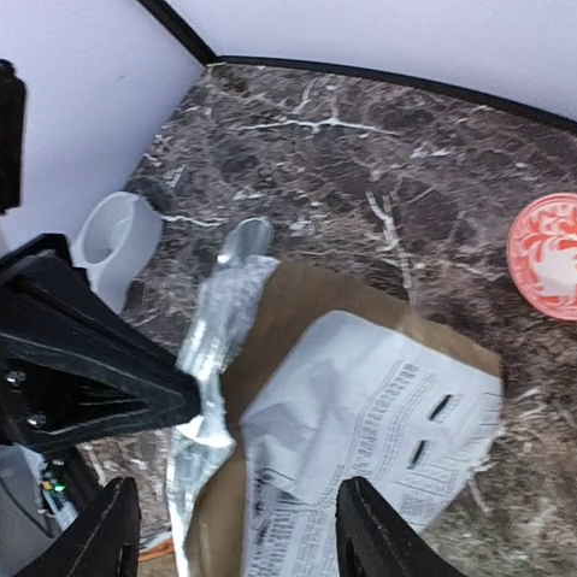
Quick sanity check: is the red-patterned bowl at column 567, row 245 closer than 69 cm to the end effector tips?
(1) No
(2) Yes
(2) Yes
